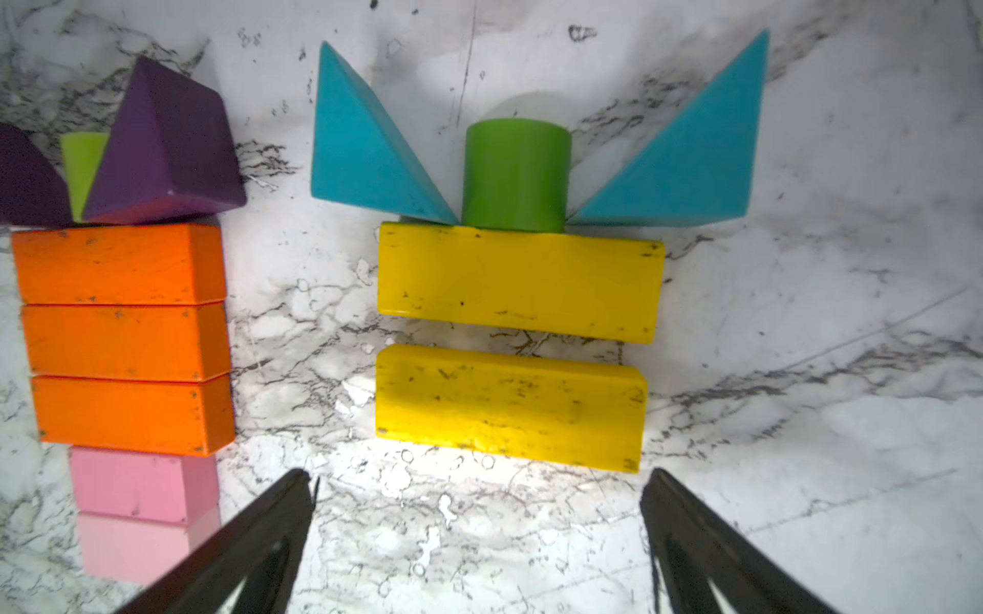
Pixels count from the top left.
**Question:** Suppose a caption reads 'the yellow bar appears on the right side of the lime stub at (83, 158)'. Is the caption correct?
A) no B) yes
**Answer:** B

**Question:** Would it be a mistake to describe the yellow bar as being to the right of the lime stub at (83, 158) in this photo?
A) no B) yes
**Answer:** A

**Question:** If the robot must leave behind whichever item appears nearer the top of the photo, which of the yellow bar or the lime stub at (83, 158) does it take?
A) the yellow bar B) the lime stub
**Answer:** A

